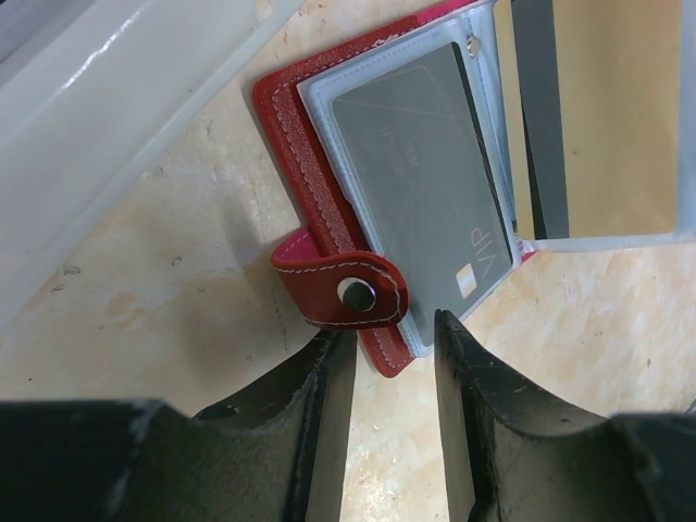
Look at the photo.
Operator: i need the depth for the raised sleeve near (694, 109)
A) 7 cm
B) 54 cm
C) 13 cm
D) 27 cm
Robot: C)
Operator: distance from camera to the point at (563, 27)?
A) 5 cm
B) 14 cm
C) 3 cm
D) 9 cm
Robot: B)
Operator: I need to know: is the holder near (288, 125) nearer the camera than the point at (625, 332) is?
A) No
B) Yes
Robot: B)
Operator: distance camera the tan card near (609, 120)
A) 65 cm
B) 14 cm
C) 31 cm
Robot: B)
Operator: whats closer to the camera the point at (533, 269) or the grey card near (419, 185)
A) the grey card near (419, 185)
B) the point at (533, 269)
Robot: A)
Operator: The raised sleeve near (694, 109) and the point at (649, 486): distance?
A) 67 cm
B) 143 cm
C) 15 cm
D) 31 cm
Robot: C)
